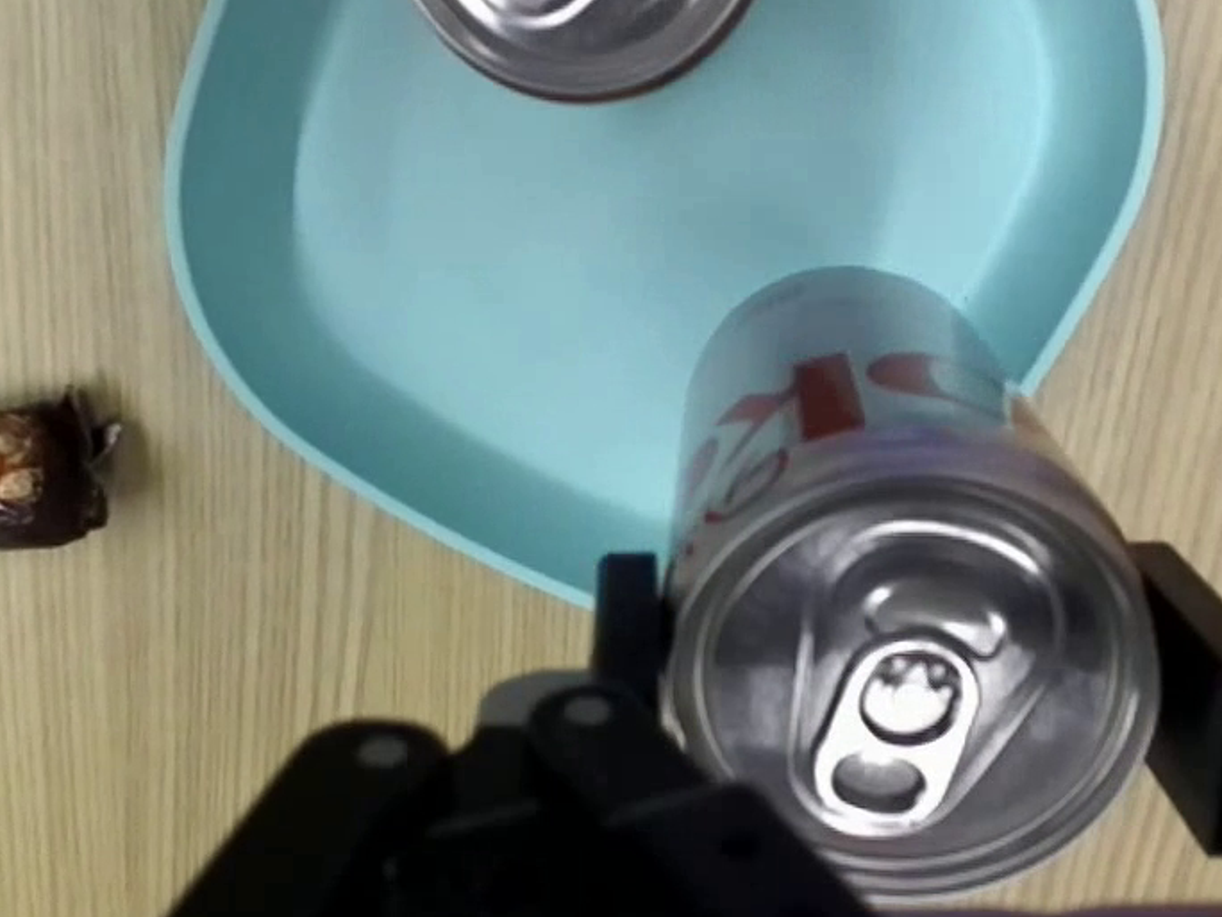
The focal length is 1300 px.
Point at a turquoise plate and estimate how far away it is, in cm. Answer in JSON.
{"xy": [472, 252], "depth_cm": 30.4}
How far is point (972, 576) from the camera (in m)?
0.14
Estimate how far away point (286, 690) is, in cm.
34.9
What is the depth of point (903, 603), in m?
0.15
